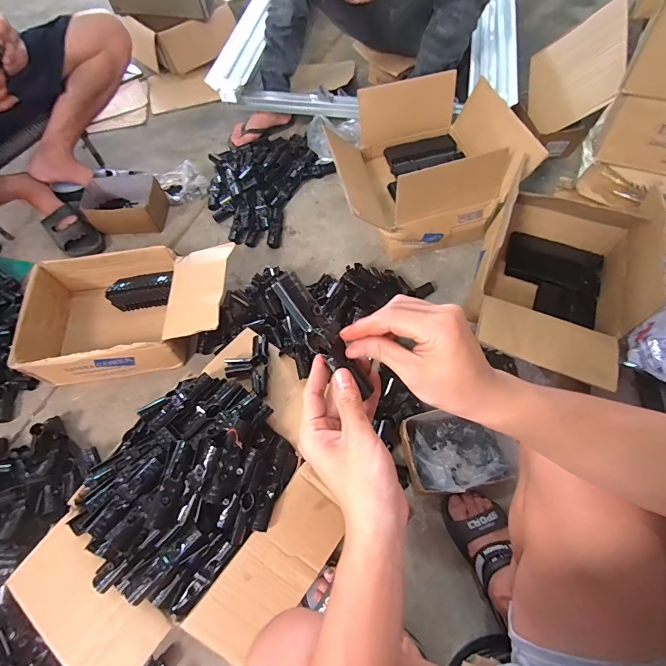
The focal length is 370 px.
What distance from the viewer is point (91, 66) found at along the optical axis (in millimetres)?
993

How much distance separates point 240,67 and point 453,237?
79.5cm

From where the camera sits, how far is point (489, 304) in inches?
30.48

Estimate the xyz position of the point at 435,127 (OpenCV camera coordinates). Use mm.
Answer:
(287, -573, 1042)

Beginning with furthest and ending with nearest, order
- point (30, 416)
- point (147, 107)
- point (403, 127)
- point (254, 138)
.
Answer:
1. point (147, 107)
2. point (254, 138)
3. point (403, 127)
4. point (30, 416)

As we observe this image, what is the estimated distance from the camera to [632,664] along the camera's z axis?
0.38 meters

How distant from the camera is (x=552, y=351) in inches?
28.41

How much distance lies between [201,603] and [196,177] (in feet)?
3.51

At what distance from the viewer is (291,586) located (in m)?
0.62

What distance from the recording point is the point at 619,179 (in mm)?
790

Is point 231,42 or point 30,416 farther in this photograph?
point 231,42

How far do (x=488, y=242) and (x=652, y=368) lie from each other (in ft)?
1.39

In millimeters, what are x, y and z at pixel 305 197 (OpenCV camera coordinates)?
(-83, -411, 1132)

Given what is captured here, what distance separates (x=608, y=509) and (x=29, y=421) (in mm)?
1089

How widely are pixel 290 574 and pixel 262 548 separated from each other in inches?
2.63

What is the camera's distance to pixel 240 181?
1.10 meters

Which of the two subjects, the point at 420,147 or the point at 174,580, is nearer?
the point at 174,580

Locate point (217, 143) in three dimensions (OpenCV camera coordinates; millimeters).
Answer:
(-391, -643, 1267)

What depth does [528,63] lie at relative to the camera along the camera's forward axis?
114.5cm

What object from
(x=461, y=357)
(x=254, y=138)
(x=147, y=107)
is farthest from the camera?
(x=147, y=107)

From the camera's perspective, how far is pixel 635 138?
28.16 inches

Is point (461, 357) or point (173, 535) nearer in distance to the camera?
point (461, 357)

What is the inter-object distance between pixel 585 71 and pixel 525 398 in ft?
4.29
